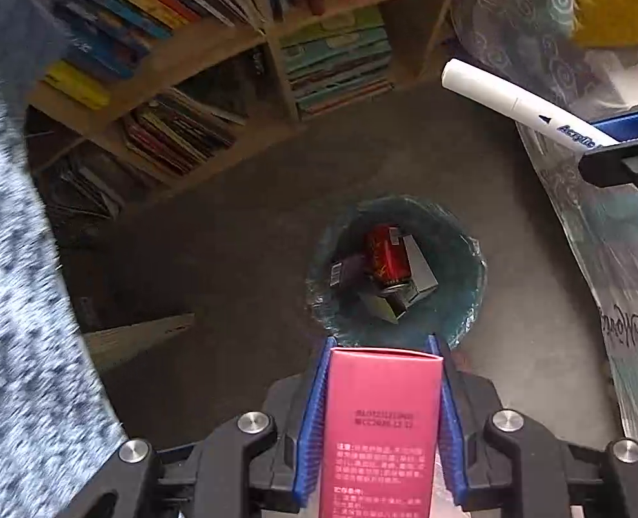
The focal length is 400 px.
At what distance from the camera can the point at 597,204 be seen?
53.7 centimetres

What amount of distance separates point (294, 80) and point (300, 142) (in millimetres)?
202

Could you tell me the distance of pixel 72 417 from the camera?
197mm

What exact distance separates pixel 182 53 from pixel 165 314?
1.815 feet

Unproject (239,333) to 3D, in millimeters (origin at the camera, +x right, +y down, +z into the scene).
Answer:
(-169, 155, 820)

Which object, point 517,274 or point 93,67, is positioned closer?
point 93,67

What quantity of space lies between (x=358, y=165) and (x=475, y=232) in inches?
11.52

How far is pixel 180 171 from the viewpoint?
0.799 meters

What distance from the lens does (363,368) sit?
0.305 ft

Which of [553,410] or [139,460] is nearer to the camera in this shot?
[139,460]

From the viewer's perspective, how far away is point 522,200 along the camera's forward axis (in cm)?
80.9

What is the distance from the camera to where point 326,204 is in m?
0.831

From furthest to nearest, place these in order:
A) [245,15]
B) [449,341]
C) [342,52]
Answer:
[342,52] > [449,341] > [245,15]

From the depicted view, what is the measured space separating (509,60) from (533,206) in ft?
1.187

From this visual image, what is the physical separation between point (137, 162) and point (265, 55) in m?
0.288

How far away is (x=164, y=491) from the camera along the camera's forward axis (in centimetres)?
6.8

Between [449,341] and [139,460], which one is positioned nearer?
[139,460]

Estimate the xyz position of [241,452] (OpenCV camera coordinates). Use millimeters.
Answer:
(-16, 38, 71)

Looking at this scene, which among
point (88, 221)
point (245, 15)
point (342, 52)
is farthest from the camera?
point (88, 221)

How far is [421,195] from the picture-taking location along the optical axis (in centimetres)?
82.0

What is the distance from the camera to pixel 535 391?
30.45 inches

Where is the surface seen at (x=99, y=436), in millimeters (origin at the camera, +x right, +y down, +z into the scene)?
(-147, 112, 211)

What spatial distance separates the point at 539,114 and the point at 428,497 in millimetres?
136
